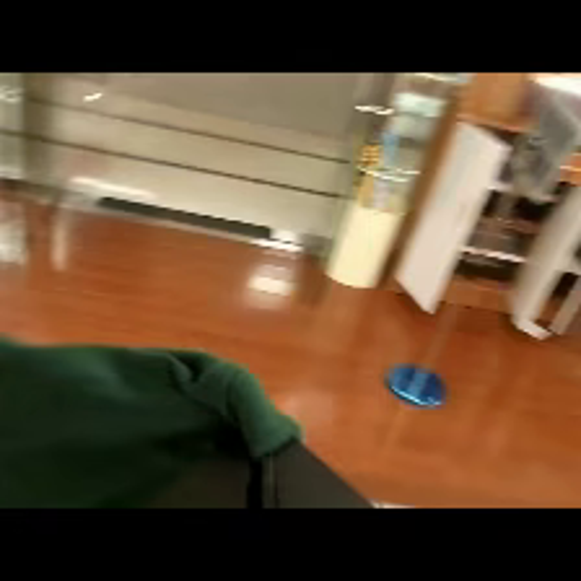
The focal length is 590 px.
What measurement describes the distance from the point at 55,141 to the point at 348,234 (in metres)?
0.729

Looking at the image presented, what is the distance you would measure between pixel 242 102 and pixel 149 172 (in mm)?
286

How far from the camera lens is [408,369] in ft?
3.940

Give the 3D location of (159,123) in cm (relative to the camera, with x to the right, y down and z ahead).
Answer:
(-21.3, -46.0, 136.9)

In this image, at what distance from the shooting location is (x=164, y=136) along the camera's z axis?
138.2 centimetres

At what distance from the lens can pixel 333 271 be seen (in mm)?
1441

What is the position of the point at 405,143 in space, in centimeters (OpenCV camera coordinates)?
(32.3, -37.6, 125.0)

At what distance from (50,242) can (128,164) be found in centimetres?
27.2

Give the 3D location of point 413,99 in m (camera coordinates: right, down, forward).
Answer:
(0.325, -0.450, 1.199)

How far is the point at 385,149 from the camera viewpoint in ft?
4.169

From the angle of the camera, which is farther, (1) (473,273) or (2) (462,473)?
(1) (473,273)

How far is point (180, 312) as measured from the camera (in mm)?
1213

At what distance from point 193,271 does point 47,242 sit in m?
0.328

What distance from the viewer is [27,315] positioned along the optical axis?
111.8 cm

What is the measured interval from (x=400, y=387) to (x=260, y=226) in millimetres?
564

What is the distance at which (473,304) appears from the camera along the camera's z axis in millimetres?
1437

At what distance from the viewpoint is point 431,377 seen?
1.197 metres

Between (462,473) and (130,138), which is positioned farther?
(130,138)

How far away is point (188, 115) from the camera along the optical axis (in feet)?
4.455

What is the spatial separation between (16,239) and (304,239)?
672 mm
